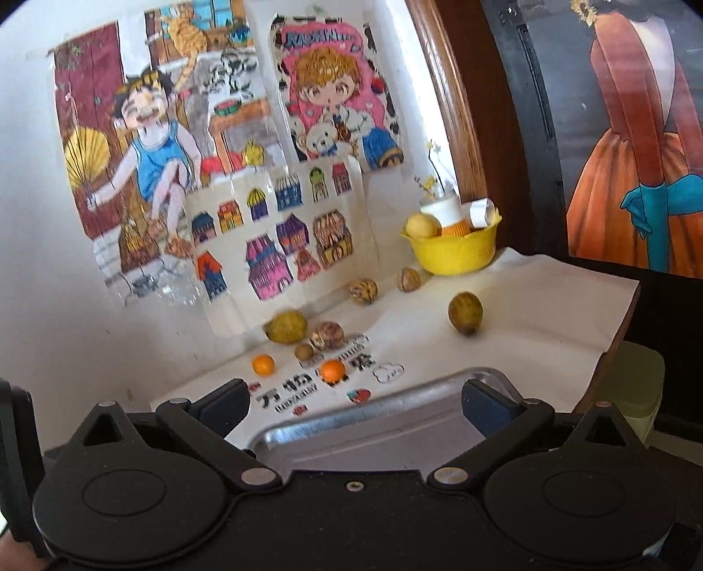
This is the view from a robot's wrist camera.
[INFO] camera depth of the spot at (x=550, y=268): 0.557 metres
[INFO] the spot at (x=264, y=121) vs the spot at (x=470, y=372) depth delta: 0.142 metres
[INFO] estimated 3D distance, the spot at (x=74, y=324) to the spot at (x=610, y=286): 0.909 metres
